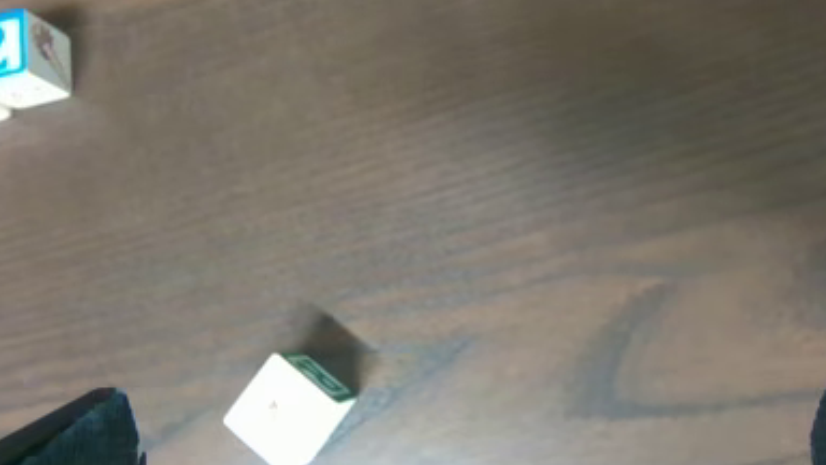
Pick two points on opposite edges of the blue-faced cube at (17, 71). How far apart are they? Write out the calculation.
Real span ≈ 4.4 cm
Opposite edges: (17, 9), (17, 108)
Span in the image = 108 − 9 = 99 px
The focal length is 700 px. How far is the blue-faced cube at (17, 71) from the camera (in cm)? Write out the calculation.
Distance from the camera = focal length × real span / span in the image = 700 × 4.4 / 99 = 31.1 cm
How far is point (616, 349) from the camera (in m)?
0.264
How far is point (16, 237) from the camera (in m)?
0.303
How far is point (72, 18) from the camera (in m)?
0.323
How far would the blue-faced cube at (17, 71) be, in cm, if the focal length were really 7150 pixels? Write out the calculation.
Distance from the camera = focal length × real span / span in the image = 7150 × 4.4 / 99 = 317.8 cm
